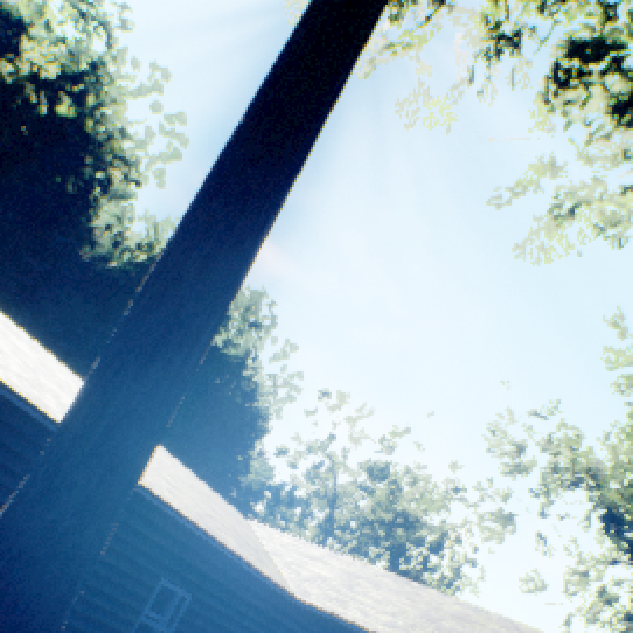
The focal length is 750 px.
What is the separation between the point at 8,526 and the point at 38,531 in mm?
202

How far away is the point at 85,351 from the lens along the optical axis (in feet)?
154

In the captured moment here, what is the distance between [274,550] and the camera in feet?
60.0

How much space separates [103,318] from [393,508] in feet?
102

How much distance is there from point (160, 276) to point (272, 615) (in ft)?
41.5

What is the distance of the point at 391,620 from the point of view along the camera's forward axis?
46.3 feet

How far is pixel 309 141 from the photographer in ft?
19.5

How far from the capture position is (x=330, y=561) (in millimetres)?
18772

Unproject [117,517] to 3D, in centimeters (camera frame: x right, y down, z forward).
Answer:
(-125, 126, 451)

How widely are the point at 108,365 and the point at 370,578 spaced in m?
14.9

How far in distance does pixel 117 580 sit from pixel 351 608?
490 centimetres

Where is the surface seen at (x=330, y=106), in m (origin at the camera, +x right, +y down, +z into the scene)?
(0.10, -1.51, 6.16)

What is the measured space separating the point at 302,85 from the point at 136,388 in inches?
104

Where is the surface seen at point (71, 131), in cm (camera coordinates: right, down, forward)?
(-1378, -978, 4502)

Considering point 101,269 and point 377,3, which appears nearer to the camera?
point 377,3

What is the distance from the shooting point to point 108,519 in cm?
443

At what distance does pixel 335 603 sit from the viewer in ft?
46.7

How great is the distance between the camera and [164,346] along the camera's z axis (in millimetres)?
4831

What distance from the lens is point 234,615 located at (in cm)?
1459
